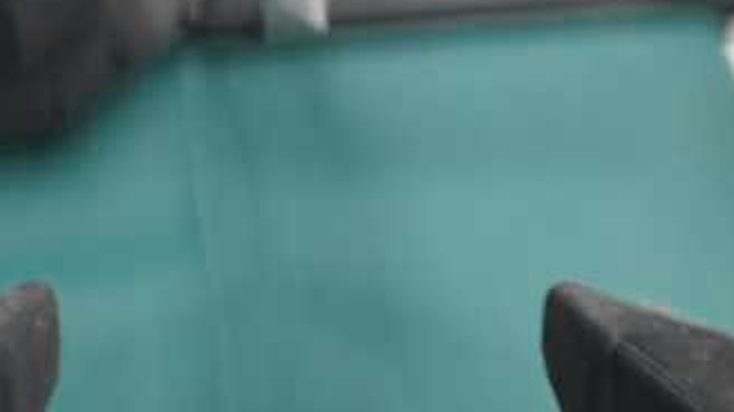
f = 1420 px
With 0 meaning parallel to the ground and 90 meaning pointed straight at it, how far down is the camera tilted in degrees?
45
